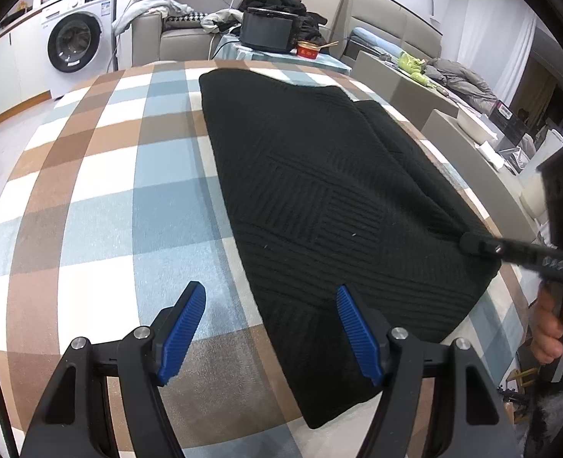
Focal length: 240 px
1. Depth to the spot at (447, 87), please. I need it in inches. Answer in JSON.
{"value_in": 87.2}
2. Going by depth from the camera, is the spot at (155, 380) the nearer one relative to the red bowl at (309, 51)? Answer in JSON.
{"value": true}
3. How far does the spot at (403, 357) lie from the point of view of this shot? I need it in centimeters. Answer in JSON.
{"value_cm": 6.2}
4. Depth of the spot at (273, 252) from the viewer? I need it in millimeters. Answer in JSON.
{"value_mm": 152}
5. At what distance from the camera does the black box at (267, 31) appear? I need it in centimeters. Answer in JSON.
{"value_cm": 87.0}
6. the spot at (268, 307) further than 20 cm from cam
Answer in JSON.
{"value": false}
